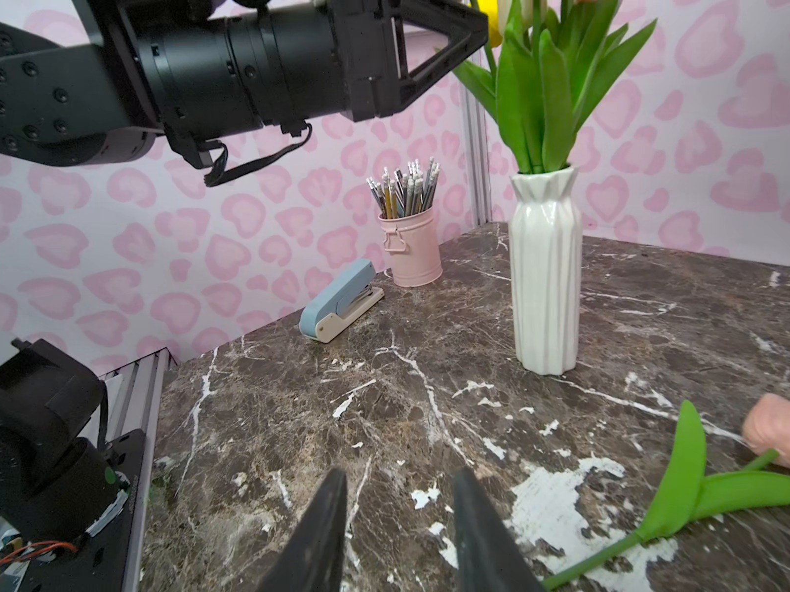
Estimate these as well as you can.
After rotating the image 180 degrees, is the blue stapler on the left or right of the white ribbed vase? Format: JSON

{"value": "right"}

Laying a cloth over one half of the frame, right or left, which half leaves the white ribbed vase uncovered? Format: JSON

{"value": "left"}

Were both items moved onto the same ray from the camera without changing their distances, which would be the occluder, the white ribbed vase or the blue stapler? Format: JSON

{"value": "the white ribbed vase"}

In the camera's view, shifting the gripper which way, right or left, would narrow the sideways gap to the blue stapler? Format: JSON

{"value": "left"}

